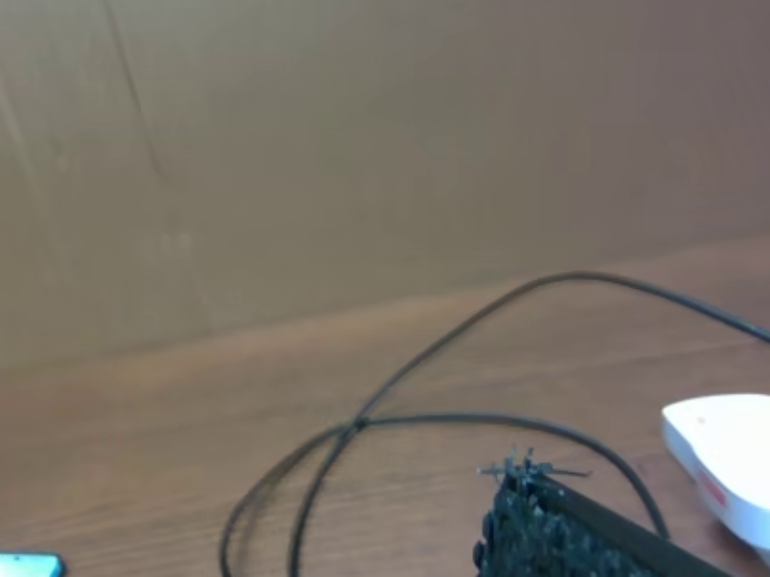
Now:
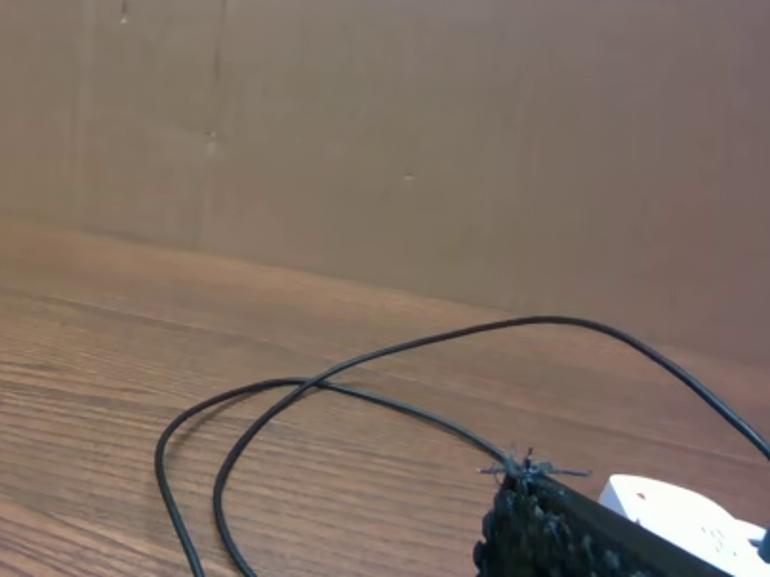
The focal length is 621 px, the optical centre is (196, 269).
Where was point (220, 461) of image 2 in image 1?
[286, 541]
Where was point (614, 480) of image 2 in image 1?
[669, 413]
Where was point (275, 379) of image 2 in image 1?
[316, 435]
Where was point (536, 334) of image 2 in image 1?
[552, 287]
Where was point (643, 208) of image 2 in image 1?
[595, 132]
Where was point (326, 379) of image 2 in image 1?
[364, 416]
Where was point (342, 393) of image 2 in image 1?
[383, 423]
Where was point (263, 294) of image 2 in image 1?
[283, 353]
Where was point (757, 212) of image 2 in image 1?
[703, 93]
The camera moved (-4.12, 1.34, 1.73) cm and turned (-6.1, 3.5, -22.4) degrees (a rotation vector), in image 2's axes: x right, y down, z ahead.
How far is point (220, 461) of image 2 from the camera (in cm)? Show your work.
Same point in image 1: (286, 541)
Lens distortion: small
With the camera's turn undone = (286, 541) rotated by (6.1, -3.5, 22.4) degrees = (153, 472)
Shift in x = 153 - 220 = -67 px
Pixels from centre = 153 - 196 = -43 px
Depth = (focal length · move right - pixels from centre · move ahead) / shift = (621 · (-4.12) - (-43) · 1.73) / (-67) = (-2558.52 - (-74.39)) / (-67) = -2484.13 / (-67) = 37.1 cm
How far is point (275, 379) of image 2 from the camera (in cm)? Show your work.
Same point in image 1: (316, 435)
Lens distortion: small
With the camera's turn undone = (316, 435) rotated by (6.1, -3.5, 22.4) degrees = (218, 391)
Shift in x = 218 - 275 = -57 px
Pixels from centre = 218 - 196 = 22 px
Depth = (focal length · move right - pixels from centre · move ahead) / shift = (621 · (-4.12) - 22 · 1.73) / (-57) = (-2558.52 - 38.06) / (-57) = -2596.58 / (-57) = 45.6 cm
